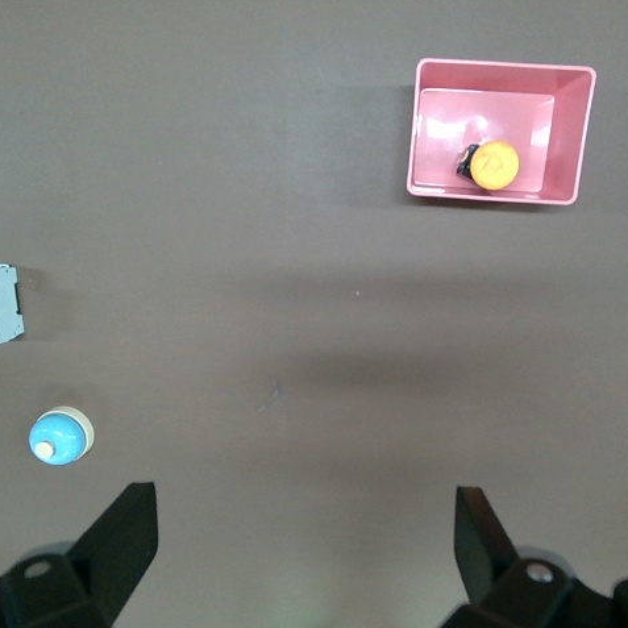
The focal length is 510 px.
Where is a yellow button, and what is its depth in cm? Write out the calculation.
Location: (494, 166)
Opposite edges: (494, 141), (494, 190)
Size in the image = 190 − 141 = 49 px
Actual size ≈ 3.9 cm
Depth = focal length × actual size / size in the image = 510 × 3.9 / 49 = 40.6 cm
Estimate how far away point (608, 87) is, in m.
0.472
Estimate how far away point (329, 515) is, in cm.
59.9
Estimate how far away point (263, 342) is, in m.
0.550
